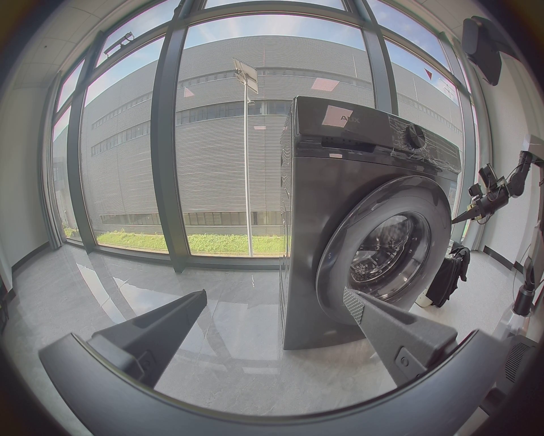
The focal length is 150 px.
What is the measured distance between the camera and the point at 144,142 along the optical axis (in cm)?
81.4

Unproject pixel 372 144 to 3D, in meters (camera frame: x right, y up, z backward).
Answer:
(0.204, 0.147, -0.244)

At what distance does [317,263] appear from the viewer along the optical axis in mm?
336

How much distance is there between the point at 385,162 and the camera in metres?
0.257

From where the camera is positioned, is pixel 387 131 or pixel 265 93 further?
pixel 265 93

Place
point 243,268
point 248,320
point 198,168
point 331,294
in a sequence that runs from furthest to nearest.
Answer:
point 243,268, point 198,168, point 248,320, point 331,294

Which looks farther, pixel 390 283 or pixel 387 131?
pixel 390 283

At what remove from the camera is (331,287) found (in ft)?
1.055

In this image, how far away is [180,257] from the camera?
0.970 meters

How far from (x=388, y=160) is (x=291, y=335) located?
1.962 ft

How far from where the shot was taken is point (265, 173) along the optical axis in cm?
91.1

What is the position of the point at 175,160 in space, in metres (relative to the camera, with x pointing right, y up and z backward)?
(-0.663, 0.393, -0.867)

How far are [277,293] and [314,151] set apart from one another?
32.05 inches

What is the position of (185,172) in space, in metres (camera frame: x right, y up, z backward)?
(-0.594, 0.311, -0.902)

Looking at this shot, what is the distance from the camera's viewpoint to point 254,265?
3.414ft

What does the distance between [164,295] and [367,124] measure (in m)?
1.217

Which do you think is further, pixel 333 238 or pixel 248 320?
pixel 248 320

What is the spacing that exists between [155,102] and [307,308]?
4.244 ft

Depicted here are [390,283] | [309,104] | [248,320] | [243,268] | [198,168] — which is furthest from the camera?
[243,268]

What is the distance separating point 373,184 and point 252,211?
0.793 meters

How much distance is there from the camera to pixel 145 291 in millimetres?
736

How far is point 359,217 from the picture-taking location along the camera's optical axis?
10.55 inches

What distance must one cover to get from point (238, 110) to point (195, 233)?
0.913m
